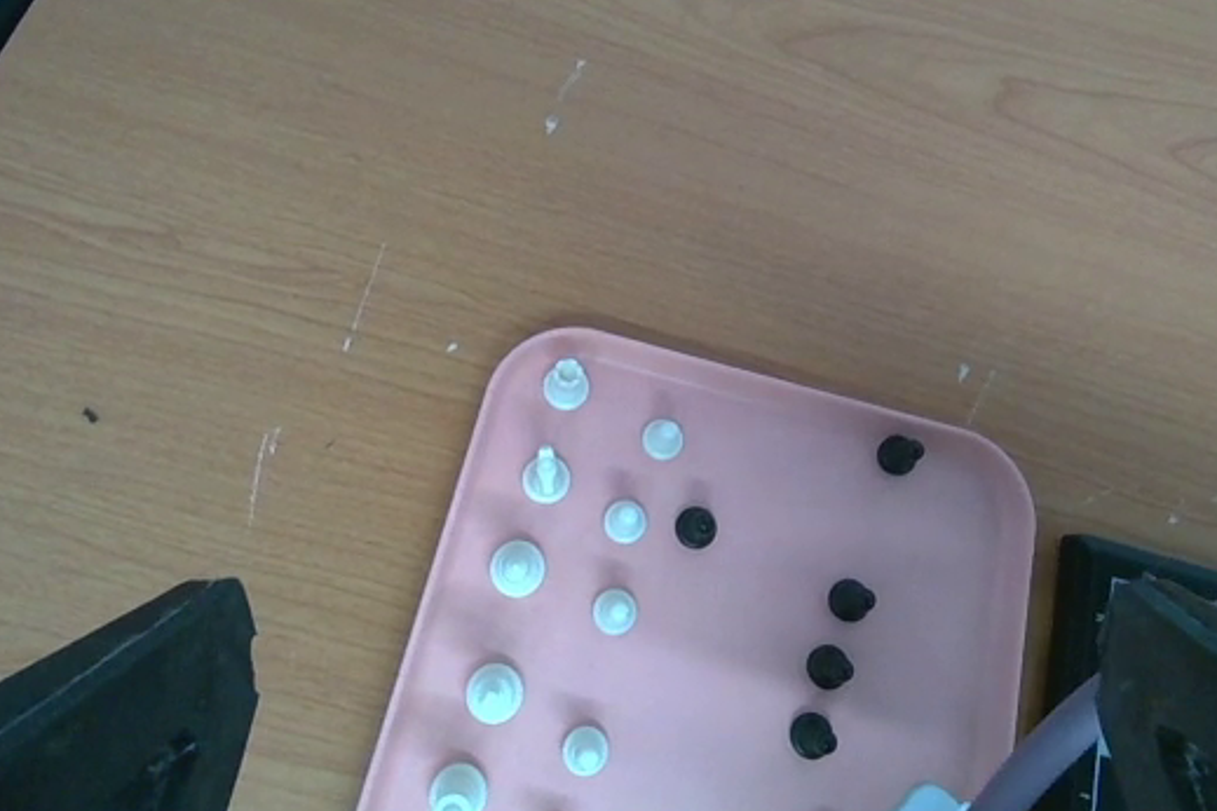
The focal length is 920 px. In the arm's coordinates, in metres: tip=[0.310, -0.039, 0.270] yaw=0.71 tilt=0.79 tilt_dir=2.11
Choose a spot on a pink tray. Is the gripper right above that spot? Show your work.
Pink tray: at (697, 690)
Spot straight below the gripper: (567, 633)
Offset right in the image ≈ 0.047 m
Offset up in the image ≈ -0.018 m
Image right, in the arm's axes = (cos(yaw), sin(yaw)) = (cos(0.71), sin(0.71)) = (0.758, 0.652)
Image up, in the arm's axes = (-sin(yaw), cos(yaw)) = (-0.652, 0.758)
Move = offset right * image right + offset up * image up = 0.047 * (0.758, 0.652) + (-0.018) * (-0.652, 0.758) = (0.047, 0.017) m
Goal = tip + move = (0.310, -0.039) + (0.047, 0.017) = (0.357, -0.022) m
Distance to move = sqrt(0.047^2 + 0.017^2) = 0.050 m
Lined up (within 0.02 m)? 0.050 >= 0.02, so no
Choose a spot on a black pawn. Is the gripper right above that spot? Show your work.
Black pawn: at (850, 601)
Spot straight below the gripper: (567, 633)
Offset right in the image ≈ 0.105 m
Offset up in the image ≈ 0.011 m
Image right, in the arm's axes = (cos(yaw), sin(yaw)) = (cos(0.71), sin(0.71)) = (0.758, 0.652)
Image up, in the arm's axes = (-sin(yaw), cos(yaw)) = (-0.652, 0.758)
Move = offset right * image right + offset up * image up = 0.105 * (0.758, 0.652) + 0.011 * (-0.652, 0.758) = (0.072, 0.077) m
Goal = tip + move = (0.310, -0.039) + (0.072, 0.077) = (0.382, 0.038) m
Distance to move = sqrt(0.072^2 + 0.077^2) = 0.105 m
Lined up (within 0.02 m)? 0.105 >= 0.02, so no
